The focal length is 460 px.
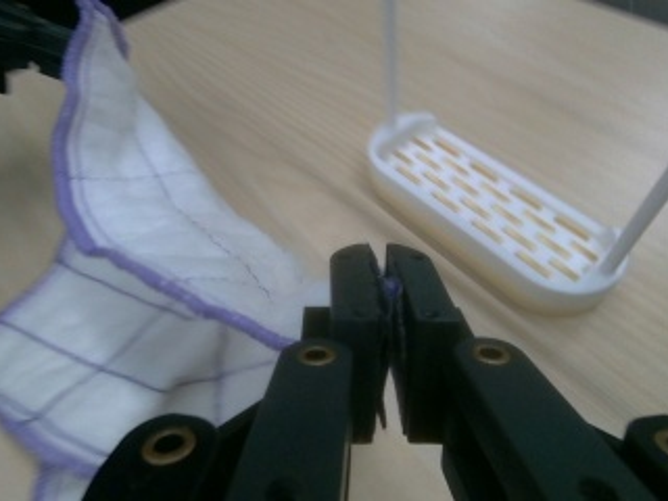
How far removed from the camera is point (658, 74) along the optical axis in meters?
0.353

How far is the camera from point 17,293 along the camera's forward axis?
27.9cm

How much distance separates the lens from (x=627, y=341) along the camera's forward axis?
0.233 meters

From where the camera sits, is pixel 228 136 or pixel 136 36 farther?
pixel 136 36

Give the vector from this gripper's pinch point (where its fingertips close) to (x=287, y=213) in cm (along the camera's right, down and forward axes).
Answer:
(-3.9, -3.1, 18.7)

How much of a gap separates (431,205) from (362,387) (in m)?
0.199

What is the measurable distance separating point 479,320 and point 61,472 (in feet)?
0.729

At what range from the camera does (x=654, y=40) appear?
0.379 m

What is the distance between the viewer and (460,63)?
0.379m

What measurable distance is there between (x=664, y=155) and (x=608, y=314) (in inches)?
5.49

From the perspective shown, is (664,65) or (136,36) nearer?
(664,65)

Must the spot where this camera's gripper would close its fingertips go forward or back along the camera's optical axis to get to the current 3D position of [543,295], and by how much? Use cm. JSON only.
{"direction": "forward", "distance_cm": 11.8}

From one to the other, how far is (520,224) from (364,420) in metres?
0.221

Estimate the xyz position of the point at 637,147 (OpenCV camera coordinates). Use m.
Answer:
(0.209, -0.071, 0.310)

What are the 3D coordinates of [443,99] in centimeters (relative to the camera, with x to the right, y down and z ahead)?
(8.6, -11.9, 35.5)

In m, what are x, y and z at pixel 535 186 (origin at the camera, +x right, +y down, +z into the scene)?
(0.124, -0.039, 0.279)

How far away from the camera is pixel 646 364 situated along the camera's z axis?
22.5 centimetres

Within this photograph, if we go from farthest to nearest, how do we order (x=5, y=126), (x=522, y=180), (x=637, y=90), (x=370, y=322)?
(x=5, y=126) > (x=637, y=90) > (x=522, y=180) > (x=370, y=322)

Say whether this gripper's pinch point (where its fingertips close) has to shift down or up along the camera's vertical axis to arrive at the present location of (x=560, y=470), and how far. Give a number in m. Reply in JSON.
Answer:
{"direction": "down", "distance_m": 0.017}

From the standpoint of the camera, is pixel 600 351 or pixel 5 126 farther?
pixel 5 126

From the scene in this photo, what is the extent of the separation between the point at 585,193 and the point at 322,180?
172mm

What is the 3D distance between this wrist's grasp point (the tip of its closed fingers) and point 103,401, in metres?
0.192

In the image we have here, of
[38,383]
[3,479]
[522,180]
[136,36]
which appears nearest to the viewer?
[3,479]

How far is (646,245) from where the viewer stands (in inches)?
10.45

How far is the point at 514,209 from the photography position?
272 millimetres

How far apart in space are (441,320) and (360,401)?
19 millimetres

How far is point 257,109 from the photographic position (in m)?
0.365
